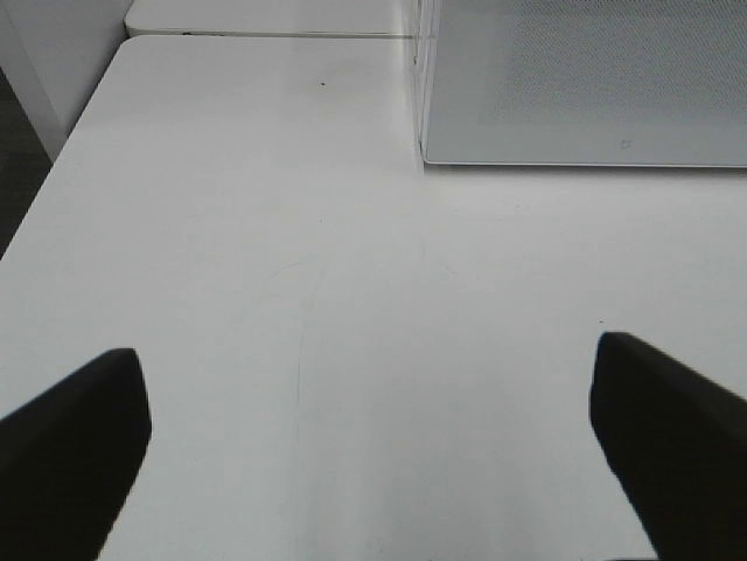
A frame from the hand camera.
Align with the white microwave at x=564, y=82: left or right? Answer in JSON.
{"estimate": "right"}

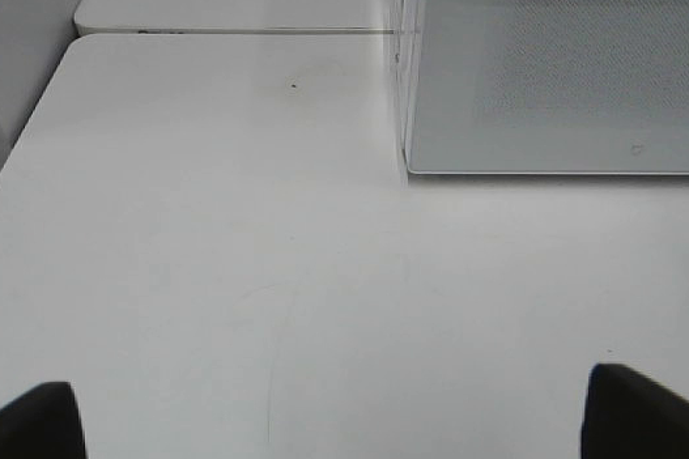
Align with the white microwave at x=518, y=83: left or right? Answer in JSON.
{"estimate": "right"}

